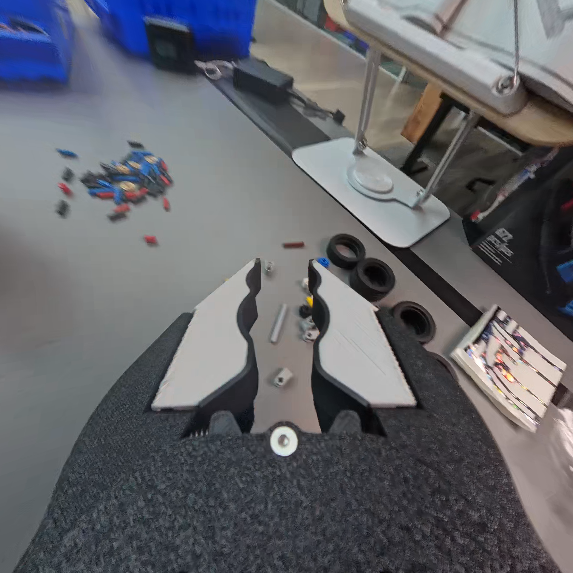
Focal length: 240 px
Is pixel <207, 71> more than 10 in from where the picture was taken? Yes
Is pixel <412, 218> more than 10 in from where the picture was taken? Yes
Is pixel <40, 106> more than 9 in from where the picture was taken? Yes
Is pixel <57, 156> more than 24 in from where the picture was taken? No
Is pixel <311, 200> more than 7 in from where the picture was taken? Yes
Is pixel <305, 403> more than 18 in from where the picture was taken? No
